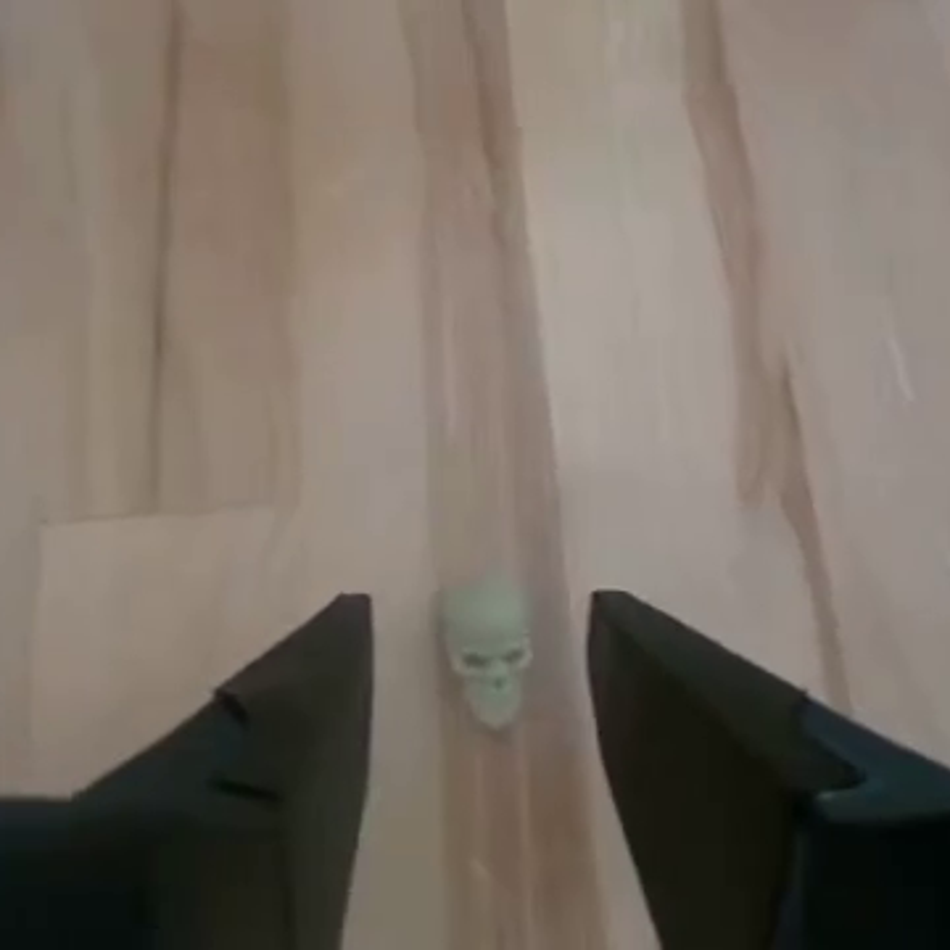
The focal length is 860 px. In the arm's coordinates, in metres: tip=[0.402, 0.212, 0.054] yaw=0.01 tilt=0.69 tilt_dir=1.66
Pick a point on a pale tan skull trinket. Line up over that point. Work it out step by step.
Pale tan skull trinket: pixel (484, 650)
Where the gripper would land: (473, 663)
Error right in the picture ≈ 0.002 m
Error up in the picture ≈ 0.002 m
Picture right, in the arm's axes = (cos(yaw), sin(yaw)) = (cos(0.01), sin(0.01)) = (1.000, 0.010)
Picture up, in the arm's axes = (-sin(yaw), cos(yaw)) = (-0.010, 1.000)
Move = error right × picture right + error up × picture up = 0.002 × (1.000, 0.010) + 0.002 × (-0.010, 1.000) = (0.002, 0.002) m
Goal = tip + move = (0.402, 0.212) + (0.002, 0.002) = (0.404, 0.214) m
Distance to move = √(0.002² + 0.002²) = 0.003 m
Lined up already (within 0.02 m)? 0.003 < 0.02, so yes
